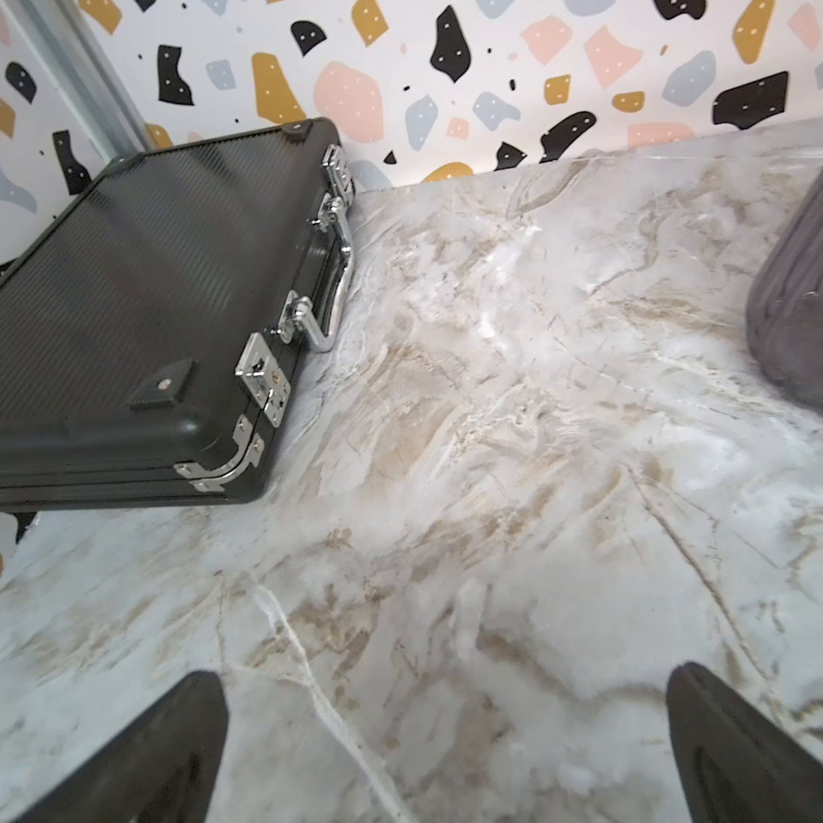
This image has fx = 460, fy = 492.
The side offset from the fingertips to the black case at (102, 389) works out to sixteen centimetres left.
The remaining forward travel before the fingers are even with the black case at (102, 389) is fourteen centimetres.
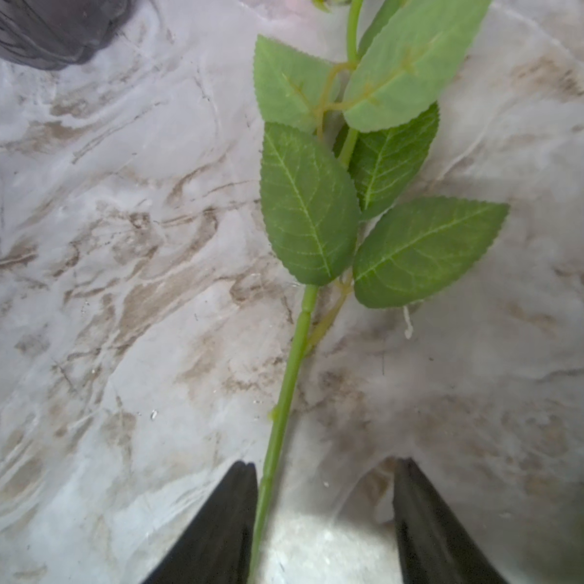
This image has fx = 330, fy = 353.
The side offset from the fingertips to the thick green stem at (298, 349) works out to one centimetre left.
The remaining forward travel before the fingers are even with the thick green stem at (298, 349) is four centimetres.
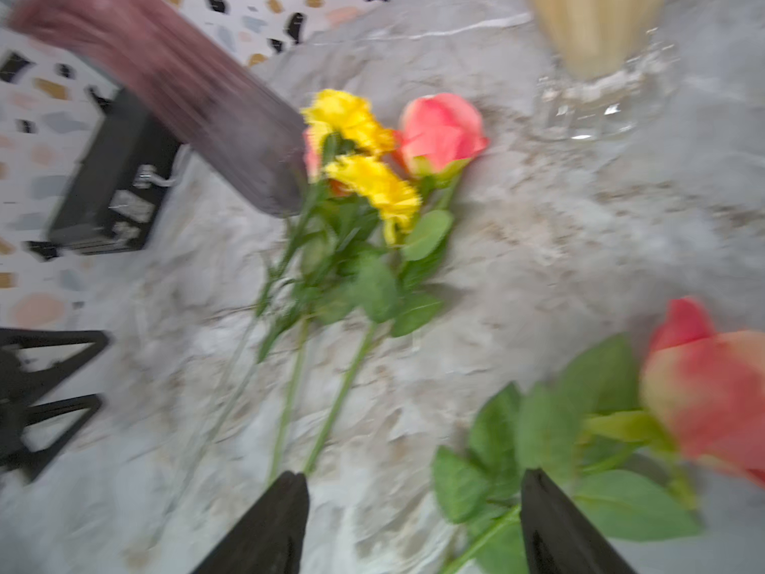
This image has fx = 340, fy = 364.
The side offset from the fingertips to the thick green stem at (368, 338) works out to four centimetres left.
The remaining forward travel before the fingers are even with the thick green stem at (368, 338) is seventeen centimetres.
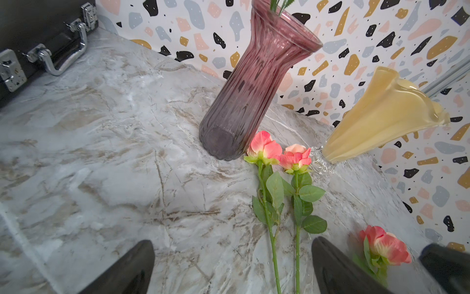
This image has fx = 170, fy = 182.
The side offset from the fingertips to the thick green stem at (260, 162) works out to six centimetres right.
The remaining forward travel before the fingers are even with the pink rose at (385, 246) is fifteen centimetres.
